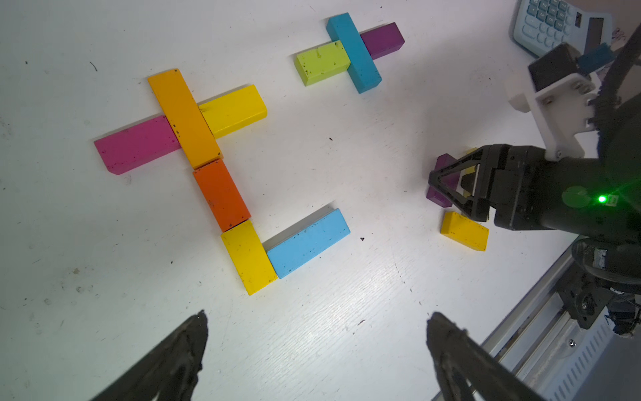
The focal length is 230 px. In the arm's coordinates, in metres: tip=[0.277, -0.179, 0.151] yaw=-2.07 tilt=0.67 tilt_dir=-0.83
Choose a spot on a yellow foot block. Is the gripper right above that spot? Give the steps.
Yellow foot block: at (250, 256)
Spot straight below the gripper: (284, 275)
Offset right in the image: about -0.033 m
Offset up in the image: about 0.017 m
Image right, in the arm's axes = (cos(yaw), sin(yaw)) = (cos(-2.07), sin(-2.07)) = (-0.479, -0.878)
Image up, in the arm's axes = (-sin(yaw), cos(yaw)) = (0.878, -0.479)
Move = offset right * image right + offset up * image up = -0.033 * (-0.479, -0.878) + 0.017 * (0.878, -0.479) = (0.031, 0.021) m
New position = tip + move = (0.277, -0.179) + (0.031, 0.021) = (0.308, -0.158) m
Distance to move = sqrt(0.031^2 + 0.021^2) = 0.037 m
Lined up (within 0.02 m)? 0.037 >= 0.02, so no
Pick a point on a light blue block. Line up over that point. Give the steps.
Light blue block: at (307, 243)
Spot straight below the gripper: (284, 275)
Offset right in the image: about 0.022 m
Offset up in the image: about 0.028 m
Image right, in the arm's axes = (cos(yaw), sin(yaw)) = (cos(-2.07), sin(-2.07)) = (-0.479, -0.878)
Image up, in the arm's axes = (-sin(yaw), cos(yaw)) = (0.878, -0.479)
Move = offset right * image right + offset up * image up = 0.022 * (-0.479, -0.878) + 0.028 * (0.878, -0.479) = (0.014, -0.033) m
New position = tip + move = (0.277, -0.179) + (0.014, -0.033) = (0.291, -0.212) m
Distance to move = sqrt(0.014^2 + (-0.033)^2) = 0.036 m
Already lined up (within 0.02 m)? 0.036 >= 0.02, so no
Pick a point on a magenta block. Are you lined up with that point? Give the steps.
Magenta block: at (137, 144)
Spot straight below the gripper: (284, 275)
Offset right in the image: about -0.135 m
Offset up in the image: about 0.111 m
Image right, in the arm's axes = (cos(yaw), sin(yaw)) = (cos(-2.07), sin(-2.07)) = (-0.479, -0.878)
Image up, in the arm's axes = (-sin(yaw), cos(yaw)) = (0.878, -0.479)
Move = offset right * image right + offset up * image up = -0.135 * (-0.479, -0.878) + 0.111 * (0.878, -0.479) = (0.162, 0.065) m
New position = tip + move = (0.277, -0.179) + (0.162, 0.065) = (0.439, -0.114) m
Distance to move = sqrt(0.162^2 + 0.065^2) = 0.175 m
Lined up (within 0.02 m)? 0.175 >= 0.02, so no
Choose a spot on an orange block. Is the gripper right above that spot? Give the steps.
Orange block: at (222, 194)
Spot straight below the gripper: (284, 275)
Offset right in the image: about -0.061 m
Offset up in the image: about 0.072 m
Image right, in the arm's axes = (cos(yaw), sin(yaw)) = (cos(-2.07), sin(-2.07)) = (-0.479, -0.878)
Image up, in the arm's axes = (-sin(yaw), cos(yaw)) = (0.878, -0.479)
Move = offset right * image right + offset up * image up = -0.061 * (-0.479, -0.878) + 0.072 * (0.878, -0.479) = (0.092, 0.019) m
New position = tip + move = (0.277, -0.179) + (0.092, 0.019) = (0.369, -0.160) m
Distance to move = sqrt(0.092^2 + 0.019^2) = 0.094 m
Lined up (within 0.02 m)? 0.094 >= 0.02, so no
